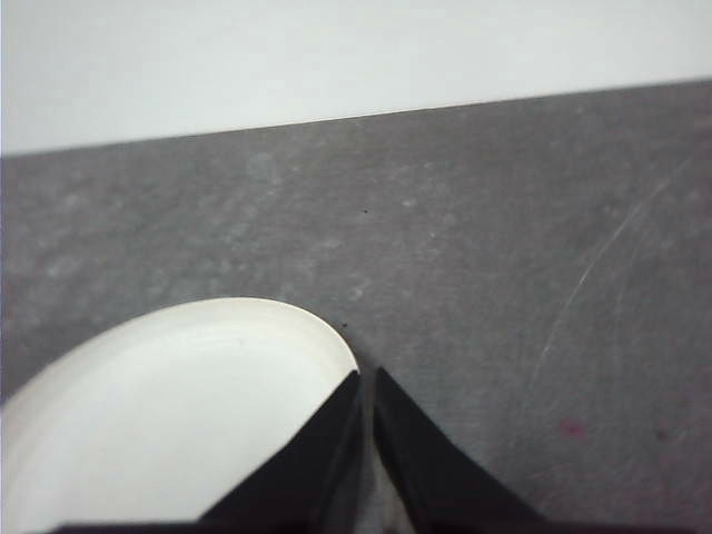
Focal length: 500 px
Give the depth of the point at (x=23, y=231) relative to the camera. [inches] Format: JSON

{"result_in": 21.1}

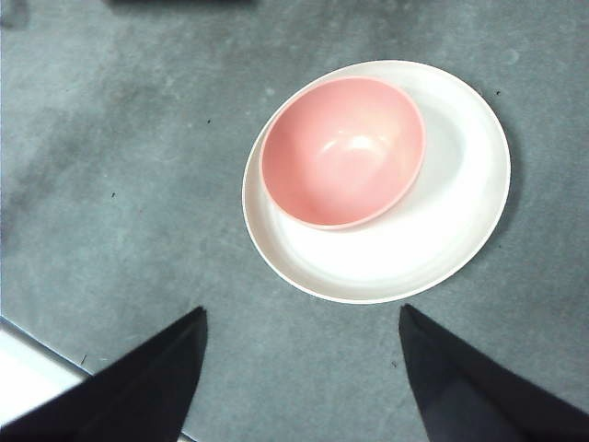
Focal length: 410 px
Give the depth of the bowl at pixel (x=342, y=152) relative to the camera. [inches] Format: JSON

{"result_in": 13.9}

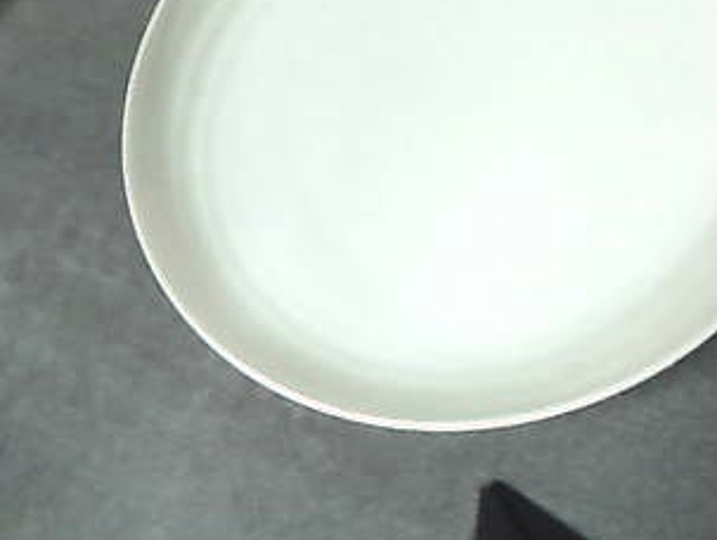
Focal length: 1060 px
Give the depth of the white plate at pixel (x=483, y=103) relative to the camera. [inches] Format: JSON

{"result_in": 13.0}

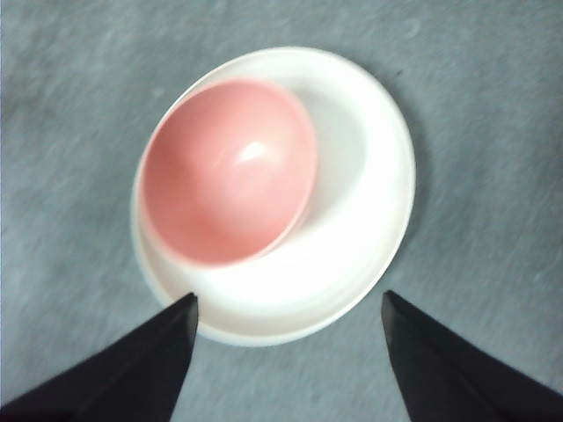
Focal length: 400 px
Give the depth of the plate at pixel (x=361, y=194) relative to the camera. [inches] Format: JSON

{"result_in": 10.5}

